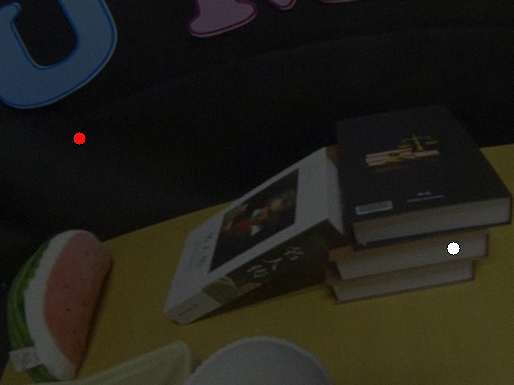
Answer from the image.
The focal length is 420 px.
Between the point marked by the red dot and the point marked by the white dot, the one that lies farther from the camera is the point marked by the red dot.
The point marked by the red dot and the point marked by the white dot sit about 67.1 cm from each other.
